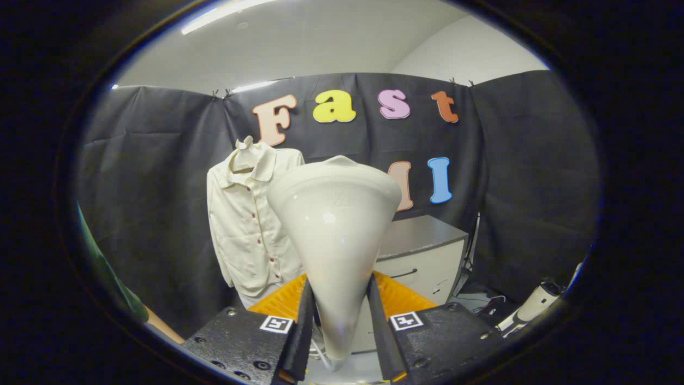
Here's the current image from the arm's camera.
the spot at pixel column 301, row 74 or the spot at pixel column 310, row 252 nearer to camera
The spot at pixel column 310, row 252
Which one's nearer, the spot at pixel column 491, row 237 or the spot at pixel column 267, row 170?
The spot at pixel column 267, row 170
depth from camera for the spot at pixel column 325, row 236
11.2 centimeters
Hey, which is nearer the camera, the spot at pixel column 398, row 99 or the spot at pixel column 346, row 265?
The spot at pixel column 346, row 265
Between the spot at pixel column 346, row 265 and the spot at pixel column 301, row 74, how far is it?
129.3 centimeters
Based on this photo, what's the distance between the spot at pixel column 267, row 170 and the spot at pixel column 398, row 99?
83.4 centimeters
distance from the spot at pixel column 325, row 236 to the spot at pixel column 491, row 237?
123.2 centimeters
